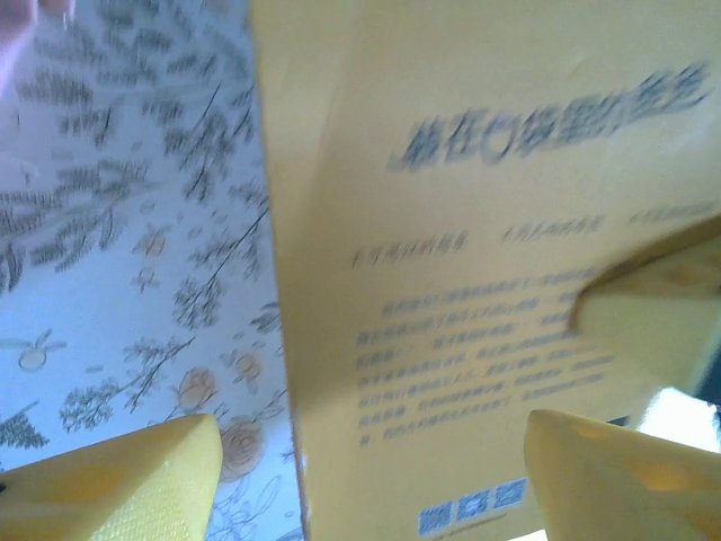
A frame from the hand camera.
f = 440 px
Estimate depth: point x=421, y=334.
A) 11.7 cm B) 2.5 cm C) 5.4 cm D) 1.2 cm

A)

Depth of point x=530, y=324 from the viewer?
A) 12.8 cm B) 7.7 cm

A)

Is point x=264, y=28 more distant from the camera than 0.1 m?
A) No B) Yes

A)

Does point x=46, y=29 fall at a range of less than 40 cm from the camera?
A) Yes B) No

A)

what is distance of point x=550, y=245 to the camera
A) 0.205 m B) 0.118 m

B)

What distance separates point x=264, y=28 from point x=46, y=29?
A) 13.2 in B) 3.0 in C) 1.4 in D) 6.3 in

D)

